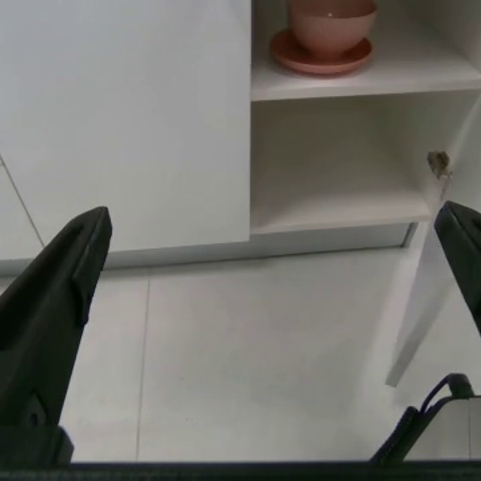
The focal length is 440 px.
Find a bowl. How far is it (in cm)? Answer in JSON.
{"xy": [329, 22], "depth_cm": 65.4}
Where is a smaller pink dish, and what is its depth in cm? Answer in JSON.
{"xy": [295, 59], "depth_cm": 68.9}
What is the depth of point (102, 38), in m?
0.56
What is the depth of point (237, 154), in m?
0.71
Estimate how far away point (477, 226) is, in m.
0.12
